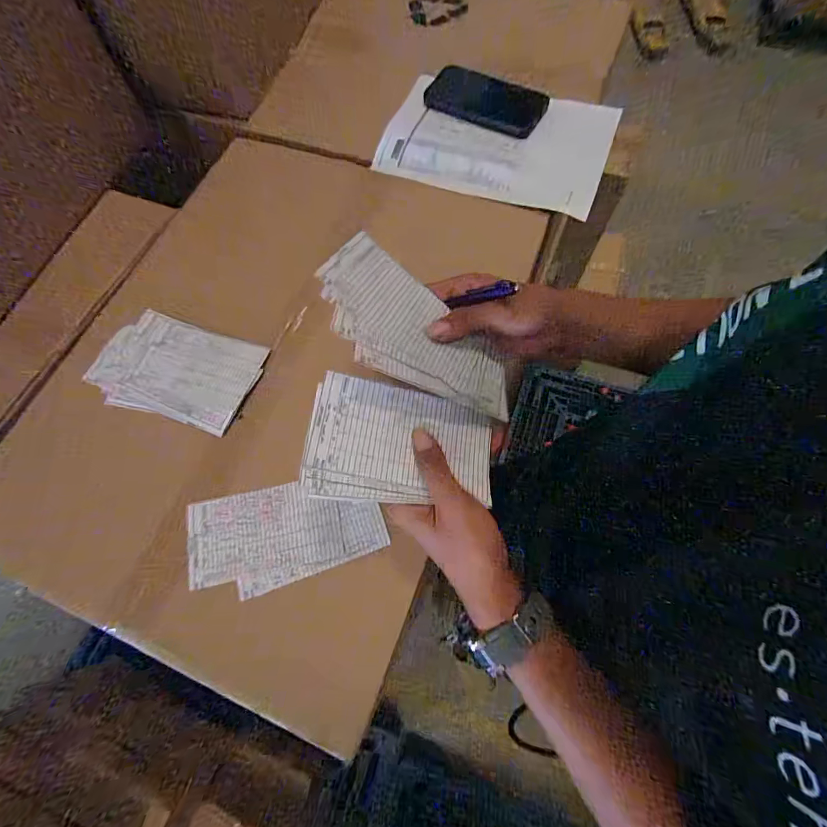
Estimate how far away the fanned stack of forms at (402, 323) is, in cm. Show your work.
Edge pixels: (336, 251), (506, 422)
True span parallel to the image plane ≈ 19.8 cm
Span in the image = √((506 − 336)² + (422 − 251)²) = 241 px
Focal length ≈ 410 px
Distance from the camera = focal length × true span ÷ span in the image = 410 × 19.8 ÷ 241 = 33.7 cm
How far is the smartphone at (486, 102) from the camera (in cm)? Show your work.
Edge pixels: (428, 84), (541, 120)
True span parallel to the image plane ≈ 16.8 cm
Span in the image = √((541 − 428)² + (120 − 84)²) = 119 px
Distance from the camera = focal length × true span ÷ span in the image = 410 × 16.8 ÷ 119 = 57.9 cm
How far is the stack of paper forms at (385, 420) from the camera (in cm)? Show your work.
Edge pixels: (305, 436), (490, 449)
True span parallel to the image plane ≈ 14.7 cm
Span in the image = √((490 − 305)² + (449 − 436)²) = 185 px
Distance from the camera = focal length × true span ÷ span in the image = 410 × 14.7 ÷ 185 = 32.6 cm
